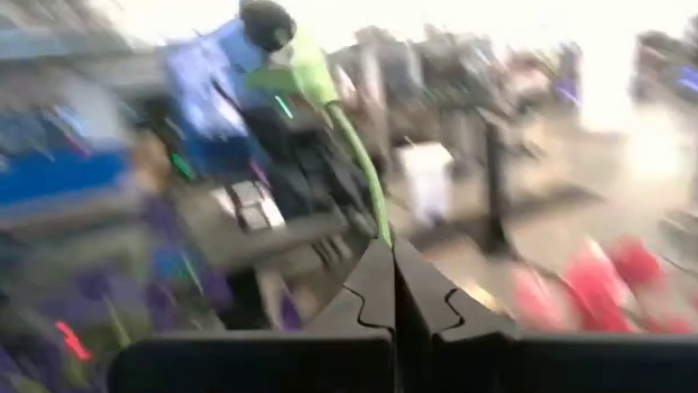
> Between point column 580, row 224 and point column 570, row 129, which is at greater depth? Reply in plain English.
That's point column 570, row 129.
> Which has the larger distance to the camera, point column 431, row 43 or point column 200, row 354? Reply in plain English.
The farther one is point column 431, row 43.
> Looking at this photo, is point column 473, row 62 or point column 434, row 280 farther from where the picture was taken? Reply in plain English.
Farther: point column 473, row 62
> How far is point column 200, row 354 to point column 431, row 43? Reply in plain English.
Somewhere around 3.9 m.
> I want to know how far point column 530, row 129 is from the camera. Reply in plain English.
Its depth is about 3.9 m.
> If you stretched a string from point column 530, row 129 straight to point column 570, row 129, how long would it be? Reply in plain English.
approx 0.5 m
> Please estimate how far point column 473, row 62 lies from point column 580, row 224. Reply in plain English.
approx 1.9 m
